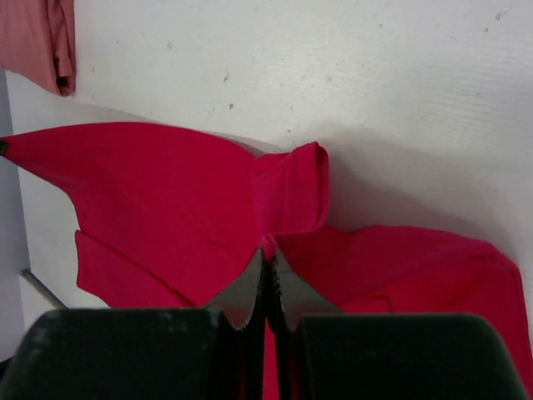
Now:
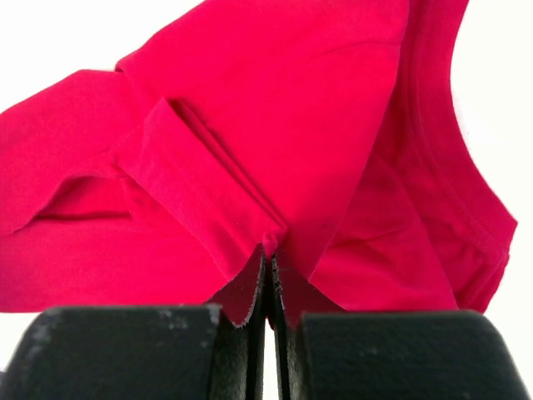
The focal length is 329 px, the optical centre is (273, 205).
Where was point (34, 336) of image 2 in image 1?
on the gripper
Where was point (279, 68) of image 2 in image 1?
hidden
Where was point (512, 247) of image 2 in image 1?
out of view
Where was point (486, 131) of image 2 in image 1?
out of view
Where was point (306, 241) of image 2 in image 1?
out of view
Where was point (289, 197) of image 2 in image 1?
out of view
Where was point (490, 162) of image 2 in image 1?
out of view
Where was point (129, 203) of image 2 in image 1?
hidden
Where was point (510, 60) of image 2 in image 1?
out of view
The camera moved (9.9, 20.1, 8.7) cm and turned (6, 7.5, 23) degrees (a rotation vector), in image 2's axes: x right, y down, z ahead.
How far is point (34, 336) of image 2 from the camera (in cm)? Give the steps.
Same point in image 1: it moves with the camera, so can't triangulate
Depth by eye ≈ 3.2 cm
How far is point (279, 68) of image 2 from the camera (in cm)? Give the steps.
Same point in image 1: hidden, so can't triangulate
Depth by eye ≈ 19.1 cm
